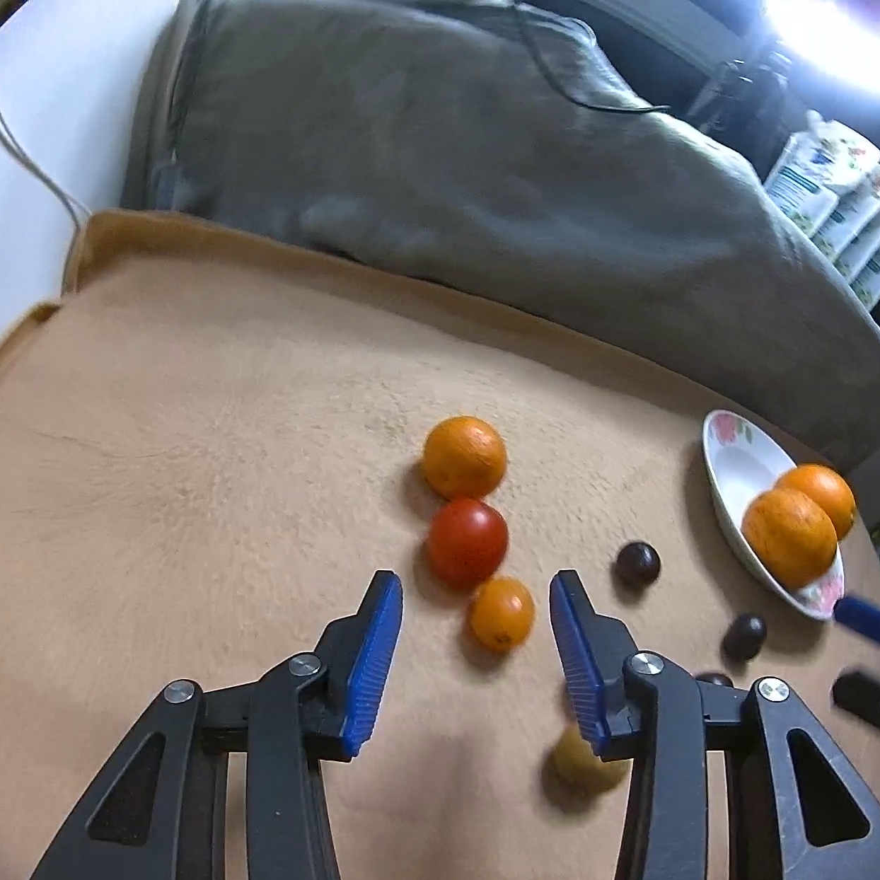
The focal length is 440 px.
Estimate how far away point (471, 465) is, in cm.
17.2
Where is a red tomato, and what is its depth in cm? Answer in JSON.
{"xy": [468, 537], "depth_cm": 15.4}
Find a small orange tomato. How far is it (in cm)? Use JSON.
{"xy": [504, 605], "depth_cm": 14.7}
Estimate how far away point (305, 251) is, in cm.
23.0
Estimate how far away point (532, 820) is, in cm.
11.2
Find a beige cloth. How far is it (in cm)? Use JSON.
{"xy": [177, 477], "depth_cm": 13.8}
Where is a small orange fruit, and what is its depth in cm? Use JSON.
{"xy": [464, 451], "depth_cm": 17.1}
